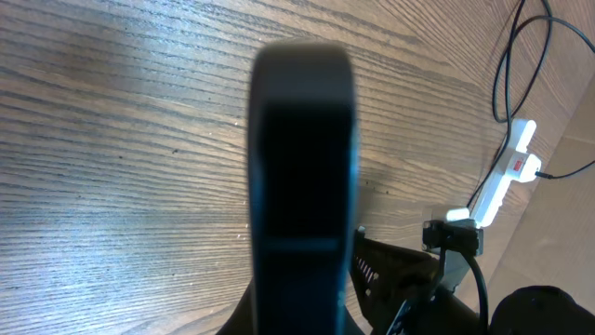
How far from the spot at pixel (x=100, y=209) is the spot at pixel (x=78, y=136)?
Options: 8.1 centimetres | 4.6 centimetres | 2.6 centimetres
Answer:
4.6 centimetres
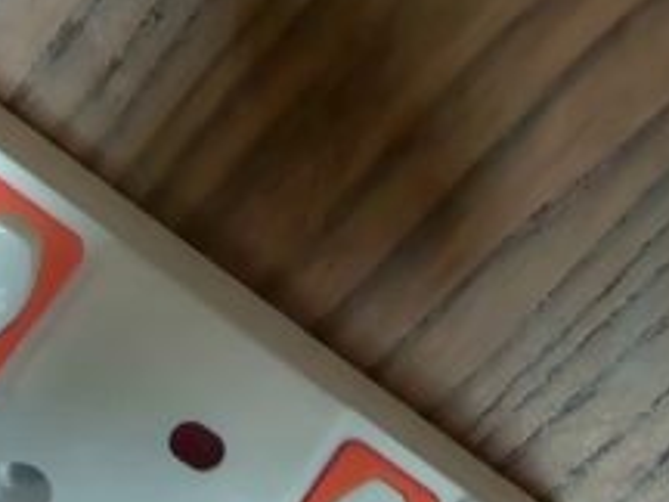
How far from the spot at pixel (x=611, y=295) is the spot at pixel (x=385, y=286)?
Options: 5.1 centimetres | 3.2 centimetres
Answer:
3.2 centimetres
